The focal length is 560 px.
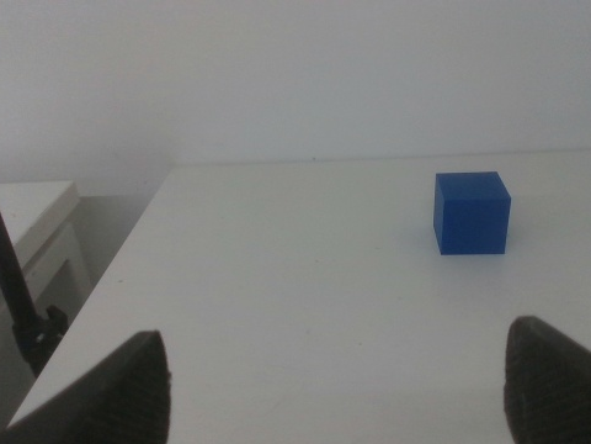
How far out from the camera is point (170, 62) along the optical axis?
1.991 feet

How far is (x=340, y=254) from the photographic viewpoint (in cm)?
46.9

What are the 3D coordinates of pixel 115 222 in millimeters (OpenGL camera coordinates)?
(-225, -1, -711)

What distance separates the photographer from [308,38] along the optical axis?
0.582m

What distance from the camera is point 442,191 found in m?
0.446

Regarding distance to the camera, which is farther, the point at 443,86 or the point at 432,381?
the point at 443,86

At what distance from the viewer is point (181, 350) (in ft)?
1.253

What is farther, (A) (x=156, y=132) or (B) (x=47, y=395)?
(A) (x=156, y=132)

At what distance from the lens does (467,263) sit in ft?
1.449

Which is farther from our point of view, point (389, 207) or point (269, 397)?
point (389, 207)

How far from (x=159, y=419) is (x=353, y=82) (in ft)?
1.740

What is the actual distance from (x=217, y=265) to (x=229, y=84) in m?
0.233

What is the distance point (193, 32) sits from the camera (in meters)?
0.589

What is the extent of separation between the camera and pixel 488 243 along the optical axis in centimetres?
44.9

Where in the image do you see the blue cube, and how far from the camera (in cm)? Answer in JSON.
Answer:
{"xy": [470, 212], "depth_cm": 43.7}

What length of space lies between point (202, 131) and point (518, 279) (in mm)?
385

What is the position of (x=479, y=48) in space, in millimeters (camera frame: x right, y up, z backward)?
(191, 180, -572)

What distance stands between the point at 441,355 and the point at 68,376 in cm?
24.2
